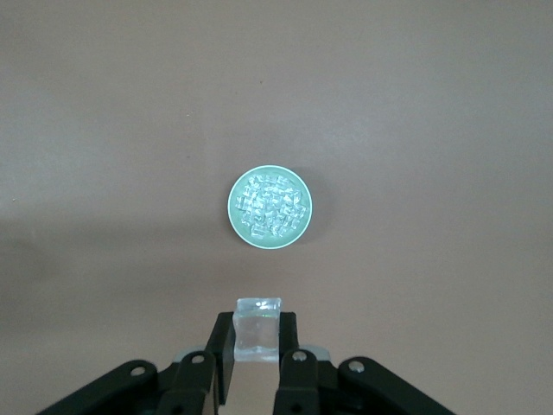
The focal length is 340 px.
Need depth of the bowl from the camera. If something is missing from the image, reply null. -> 22.2 inches
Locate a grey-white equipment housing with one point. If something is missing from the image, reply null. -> null
